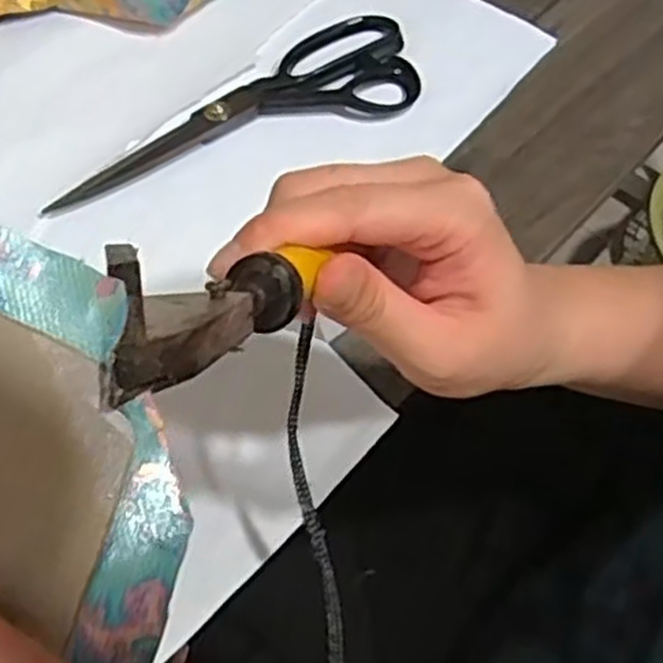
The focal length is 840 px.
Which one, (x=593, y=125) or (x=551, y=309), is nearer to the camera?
(x=551, y=309)

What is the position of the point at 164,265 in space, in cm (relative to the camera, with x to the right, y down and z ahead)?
(-9.2, -3.7, 45.2)

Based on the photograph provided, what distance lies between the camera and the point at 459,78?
516 mm

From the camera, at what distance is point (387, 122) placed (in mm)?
494

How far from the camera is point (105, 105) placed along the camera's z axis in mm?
509

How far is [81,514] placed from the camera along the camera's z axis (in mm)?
144

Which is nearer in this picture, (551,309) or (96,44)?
(551,309)

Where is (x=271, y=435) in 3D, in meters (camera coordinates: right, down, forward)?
(-0.030, 0.047, 0.414)

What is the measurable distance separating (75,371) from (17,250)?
2.4 cm

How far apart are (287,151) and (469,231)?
0.798 ft

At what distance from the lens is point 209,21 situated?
0.518 metres

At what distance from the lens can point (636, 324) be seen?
0.344m

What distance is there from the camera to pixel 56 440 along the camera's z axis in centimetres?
14.3

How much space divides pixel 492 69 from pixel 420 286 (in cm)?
29.4

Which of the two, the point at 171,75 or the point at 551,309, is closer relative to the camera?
the point at 551,309

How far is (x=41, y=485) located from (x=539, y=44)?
472mm

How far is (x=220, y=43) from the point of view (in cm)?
51.4

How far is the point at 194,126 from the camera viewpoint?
0.476 metres

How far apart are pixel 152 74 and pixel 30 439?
420 mm

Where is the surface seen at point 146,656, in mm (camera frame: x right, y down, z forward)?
(-31, 52, 144)

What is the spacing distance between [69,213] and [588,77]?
325mm
